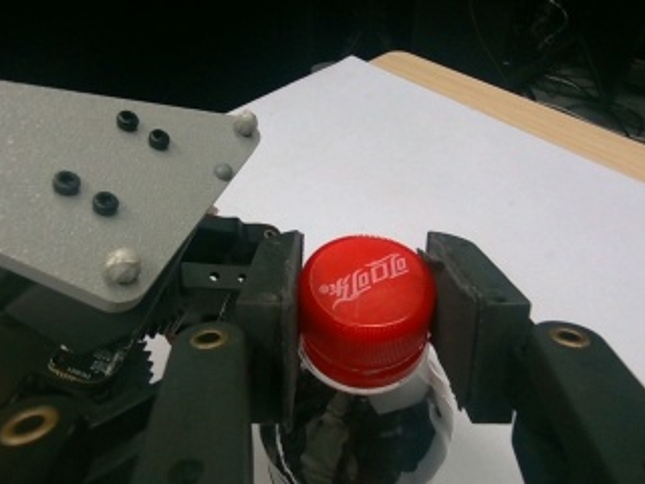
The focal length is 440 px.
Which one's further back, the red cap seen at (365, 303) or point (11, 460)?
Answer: Looks like the red cap seen at (365, 303).
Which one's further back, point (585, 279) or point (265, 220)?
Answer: Looks like point (265, 220).
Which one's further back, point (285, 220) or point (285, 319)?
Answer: Looks like point (285, 220).
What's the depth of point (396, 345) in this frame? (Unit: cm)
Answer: Maybe 9.9 centimetres.
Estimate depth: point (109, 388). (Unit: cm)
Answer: Roughly 9.2 centimetres.
